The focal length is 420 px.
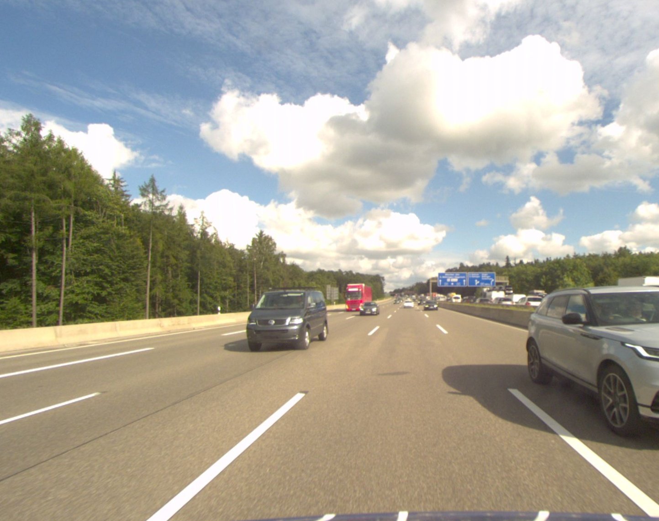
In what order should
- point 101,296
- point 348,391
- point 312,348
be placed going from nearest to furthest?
point 348,391 < point 312,348 < point 101,296

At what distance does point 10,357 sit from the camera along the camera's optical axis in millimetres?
16106

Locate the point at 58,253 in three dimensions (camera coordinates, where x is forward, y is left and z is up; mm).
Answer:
(62700, 34410, 365)

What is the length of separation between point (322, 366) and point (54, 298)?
184ft

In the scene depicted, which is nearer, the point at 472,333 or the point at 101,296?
the point at 472,333

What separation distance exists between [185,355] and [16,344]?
701 cm

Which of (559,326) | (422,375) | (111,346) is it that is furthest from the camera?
(111,346)

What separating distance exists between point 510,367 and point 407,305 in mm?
67014

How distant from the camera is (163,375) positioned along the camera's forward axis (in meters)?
10.7

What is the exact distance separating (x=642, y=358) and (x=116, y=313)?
61341 millimetres

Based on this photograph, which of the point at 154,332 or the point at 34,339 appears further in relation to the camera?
the point at 154,332

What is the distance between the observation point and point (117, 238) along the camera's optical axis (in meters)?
63.0

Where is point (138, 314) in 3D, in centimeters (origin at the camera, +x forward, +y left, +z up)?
(5850, 2360, -727)

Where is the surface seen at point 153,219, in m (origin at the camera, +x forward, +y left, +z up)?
(75.46, 27.31, 6.15)

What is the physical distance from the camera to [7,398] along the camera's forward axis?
8920 millimetres

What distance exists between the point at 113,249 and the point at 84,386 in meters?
56.3

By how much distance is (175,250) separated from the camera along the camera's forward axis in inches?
3008

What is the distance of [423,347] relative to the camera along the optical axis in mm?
13651

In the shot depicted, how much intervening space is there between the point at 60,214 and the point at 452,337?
55350 millimetres

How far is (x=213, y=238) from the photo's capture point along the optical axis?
83.4 metres

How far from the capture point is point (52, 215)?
5788cm

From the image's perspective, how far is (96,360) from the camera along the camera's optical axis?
47.3 feet

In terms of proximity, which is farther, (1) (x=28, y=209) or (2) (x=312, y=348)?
(1) (x=28, y=209)
